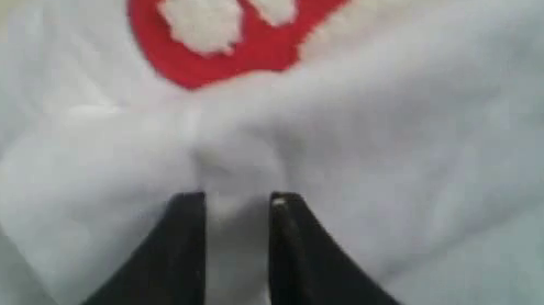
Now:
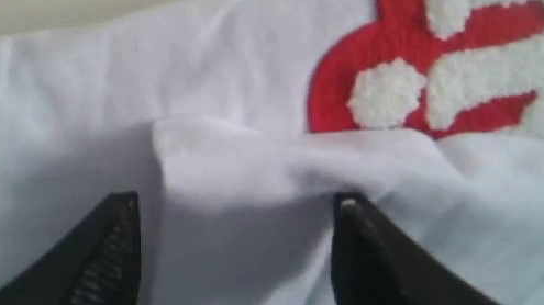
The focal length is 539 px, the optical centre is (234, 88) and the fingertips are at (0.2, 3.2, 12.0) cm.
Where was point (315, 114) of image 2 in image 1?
[150, 60]
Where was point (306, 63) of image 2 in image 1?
[116, 19]
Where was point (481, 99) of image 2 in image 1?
out of view
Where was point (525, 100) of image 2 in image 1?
out of view
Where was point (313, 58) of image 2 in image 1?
[120, 12]
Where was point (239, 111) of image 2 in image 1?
[90, 86]
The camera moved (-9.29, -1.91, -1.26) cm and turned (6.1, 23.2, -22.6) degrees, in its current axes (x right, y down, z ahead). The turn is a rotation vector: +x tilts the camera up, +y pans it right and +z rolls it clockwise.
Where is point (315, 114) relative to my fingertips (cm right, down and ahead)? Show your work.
Match in image 1: (150, 60)
Lens distortion: small
With the camera's turn undone = (150, 60) rotated by (-6.1, -23.2, 22.6) degrees = (-87, 34)
Parallax in x = -87 - 315 = -402 px
Pixels from centre = -87 - 234 = -321 px
Depth = (focal length * move right - pixels from centre * move ahead) / parallax = (539 * (-9.29) - (-321) * (-1.26)) / (-402) = (-5007.31 - 404.46) / (-402) = -5411.77 / (-402) = 13.5 cm
Right of the camera = (x - centre x) * depth / focal length = (315 - 234) * 13.5 / 539 = 2.0 cm
Down from the camera = (y - centre y) * depth / focal length = (114 - 88) * 13.5 / 539 = 0.7 cm
From the fingertips = (right, down, depth) - fingertips = (2.0, 0.7, 13.5) - (0.2, 3.2, 12.0) = (1.8, -2.5, 1.5) cm
Would closing now pinch that exact spot? no
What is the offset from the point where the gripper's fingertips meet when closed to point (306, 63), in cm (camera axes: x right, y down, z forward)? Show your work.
Match in image 1: (116, 19)
Lens distortion: small
With the camera's turn undone = (116, 19) rotated by (-6.1, -23.2, 22.6) degrees = (-107, -26)
Parallax in x = -107 - 306 = -413 px
Pixels from centre = -107 - 234 = -341 px
Depth = (focal length * move right - pixels from centre * move ahead) / parallax = (539 * (-9.29) - (-341) * (-1.26)) / (-413) = (-5007.31 - 429.66) / (-413) = -5436.97 / (-413) = 13.2 cm
Right of the camera = (x - centre x) * depth / focal length = (306 - 234) * 13.2 / 539 = 1.8 cm
Down from the camera = (y - centre y) * depth / focal length = (63 - 88) * 13.2 / 539 = -0.6 cm
From the fingertips = (right, down, depth) - fingertips = (1.8, -0.6, 13.2) - (0.2, 3.2, 12.0) = (1.6, -3.8, 1.2) cm
Would closing now pinch that exact spot? no
